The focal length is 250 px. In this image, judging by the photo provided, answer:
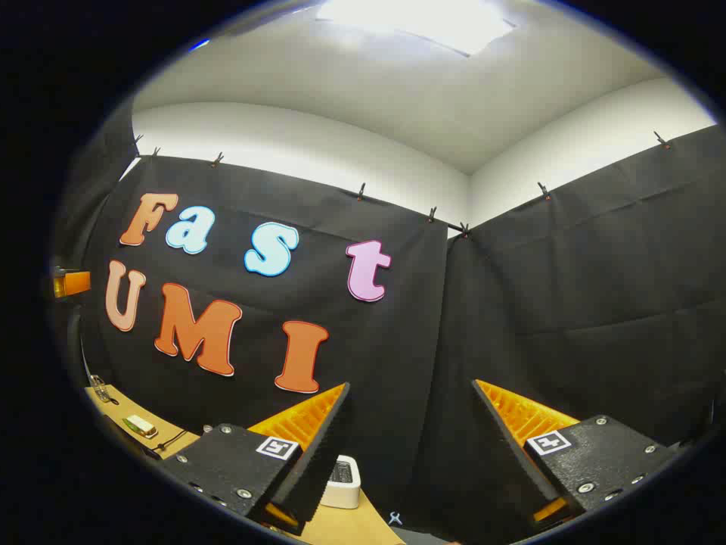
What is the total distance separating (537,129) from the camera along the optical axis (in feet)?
3.853

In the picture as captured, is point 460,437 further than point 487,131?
No

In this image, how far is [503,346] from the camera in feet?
2.008

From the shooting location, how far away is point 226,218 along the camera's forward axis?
29.50 inches

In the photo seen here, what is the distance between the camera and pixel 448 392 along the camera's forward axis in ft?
2.452

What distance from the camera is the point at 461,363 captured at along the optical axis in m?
0.754

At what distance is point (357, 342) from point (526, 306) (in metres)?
0.551

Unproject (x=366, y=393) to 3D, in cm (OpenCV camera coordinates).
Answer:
(-0.6, 47.7, 75.1)

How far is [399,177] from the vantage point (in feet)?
6.111

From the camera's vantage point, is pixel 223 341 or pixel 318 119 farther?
pixel 318 119

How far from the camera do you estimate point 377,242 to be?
2.781ft

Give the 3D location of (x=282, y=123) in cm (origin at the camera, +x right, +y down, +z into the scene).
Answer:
(-76.0, -141.2, 160.2)

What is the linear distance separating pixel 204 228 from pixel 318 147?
4.479 ft

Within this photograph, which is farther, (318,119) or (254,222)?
(318,119)

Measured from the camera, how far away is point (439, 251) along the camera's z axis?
2.994ft

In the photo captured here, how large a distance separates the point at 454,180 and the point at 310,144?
135.4cm

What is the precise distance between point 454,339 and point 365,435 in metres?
0.549
